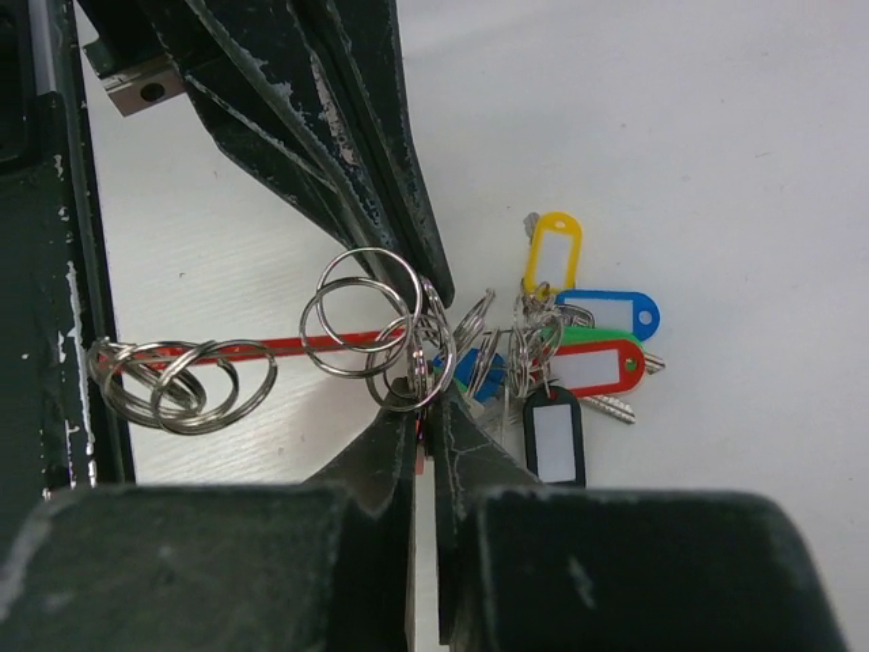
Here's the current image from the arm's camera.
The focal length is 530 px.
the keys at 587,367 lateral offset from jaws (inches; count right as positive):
2.5
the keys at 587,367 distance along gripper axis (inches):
1.7
